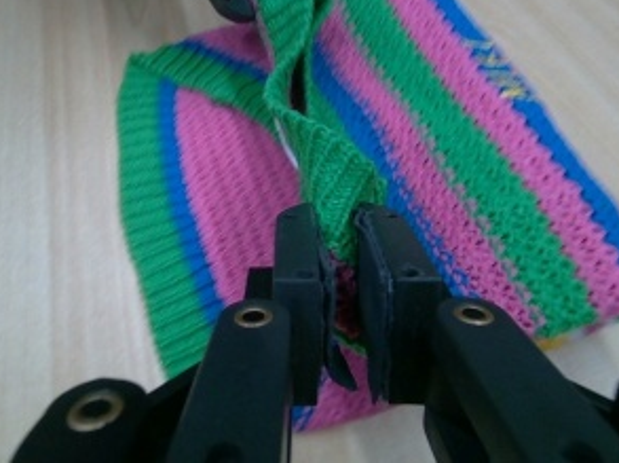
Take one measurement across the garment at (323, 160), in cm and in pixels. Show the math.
True size ≈ 15.0 cm
Endpoints: (121, 177), (564, 140)
Apparent size = √((564 − 121)² + (177 − 140)²) = 445 px
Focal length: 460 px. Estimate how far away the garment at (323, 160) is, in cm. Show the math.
Depth = focal length × true size ÷ apparent size = 460 × 15.0 ÷ 445 = 15.5 cm
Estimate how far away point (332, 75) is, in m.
0.181
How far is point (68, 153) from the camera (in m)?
0.176
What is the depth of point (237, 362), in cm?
6.1
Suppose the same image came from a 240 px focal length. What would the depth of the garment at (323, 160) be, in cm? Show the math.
Depth = focal length × true size ÷ apparent size = 240 × 15.0 ÷ 445 = 8.1 cm
